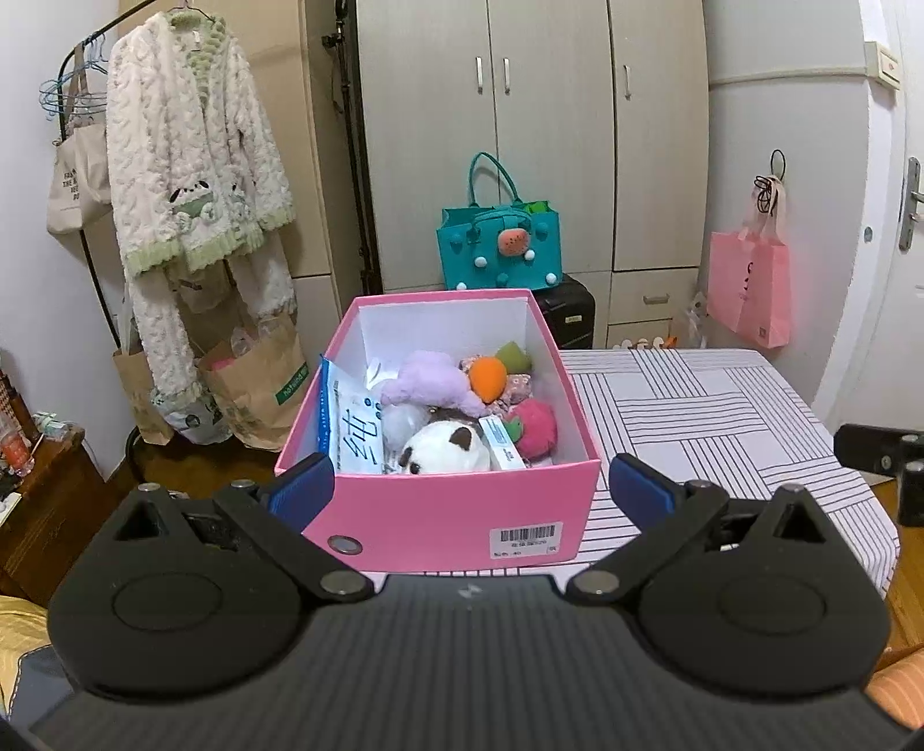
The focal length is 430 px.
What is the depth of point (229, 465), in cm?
129.1
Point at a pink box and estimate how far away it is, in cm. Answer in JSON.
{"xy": [451, 520], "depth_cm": 25.9}
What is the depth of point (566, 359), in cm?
56.0
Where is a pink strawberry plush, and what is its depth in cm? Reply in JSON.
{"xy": [535, 428], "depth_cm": 37.1}
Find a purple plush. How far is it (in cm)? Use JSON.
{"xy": [428, 382], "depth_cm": 41.4}
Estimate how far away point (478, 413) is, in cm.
42.1
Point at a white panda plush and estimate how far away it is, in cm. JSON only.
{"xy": [445, 454], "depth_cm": 31.4}
